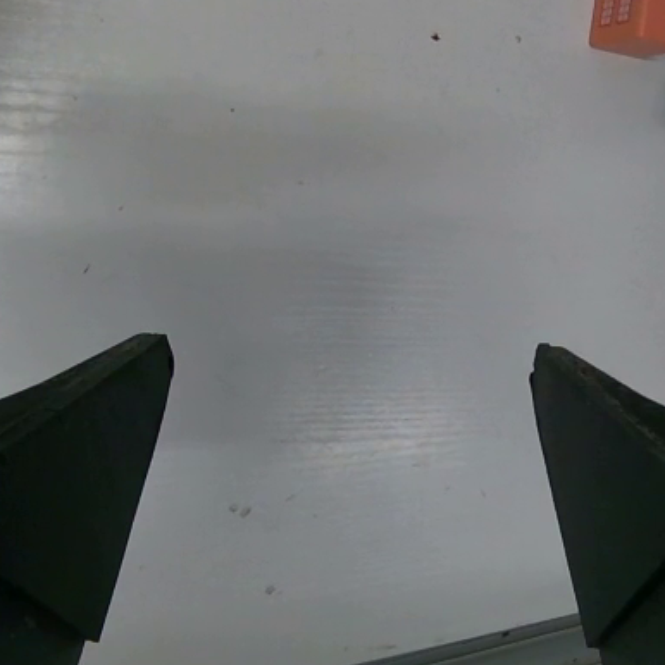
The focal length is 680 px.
In a selfie-style mirrored version of this photo, is the orange-red cube seen at x=643, y=9 on the right side?
No

Which half of the photo could you skip when looking for the orange-red cube seen at x=643, y=9, right or left?
Left

